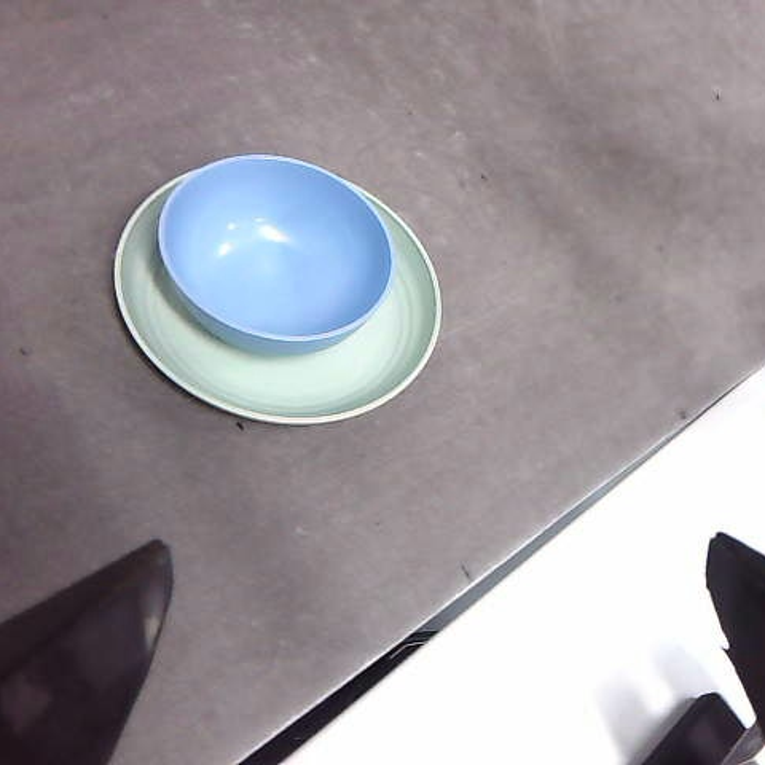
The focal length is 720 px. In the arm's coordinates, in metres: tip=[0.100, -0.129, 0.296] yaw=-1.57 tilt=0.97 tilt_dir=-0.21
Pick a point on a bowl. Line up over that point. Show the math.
Bowl: at (274, 249)
Spot straight below the gripper: (275, 755)
Error right in the picture ≈ -0.039 m
Error up in the picture ≈ 0.297 m
Picture right, in the arm's axes = (cos(yaw), sin(yaw)) = (cos(-1.57), sin(-1.57)) = (0.001, -1.000)
Picture up, in the arm's axes = (-sin(yaw), cos(yaw)) = (1.000, 0.001)
Move = error right × picture right + error up × picture up = -0.039 × (0.001, -1.000) + 0.297 × (1.000, 0.001) = (0.297, 0.039) m
Target = tip + move = (0.100, -0.129) + (0.297, 0.039) = (0.397, -0.090) m
Length of the move = √(0.297² + 0.039²) = 0.300 m
Lined up to begin with (within 0.02 m)? 0.300 ≥ 0.02, so no
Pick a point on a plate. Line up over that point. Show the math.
Plate: at (337, 364)
Spot straight below the gripper: (275, 755)
Error right in the picture ≈ 0.009 m
Error up in the picture ≈ 0.219 m
Picture right, in the arm's axes = (cos(yaw), sin(yaw)) = (cos(-1.57), sin(-1.57)) = (0.001, -1.000)
Picture up, in the arm's axes = (-sin(yaw), cos(yaw)) = (1.000, 0.001)
Move = error right × picture right + error up × picture up = 0.009 × (0.001, -1.000) + 0.219 × (1.000, 0.001) = (0.219, -0.009) m
Target = tip + move = (0.100, -0.129) + (0.219, -0.009) = (0.319, -0.138) m
Length of the move = √(0.219² + (-0.009)²) = 0.219 m
Lined up to begin with (within 0.02 m)? 0.219 ≥ 0.02, so no
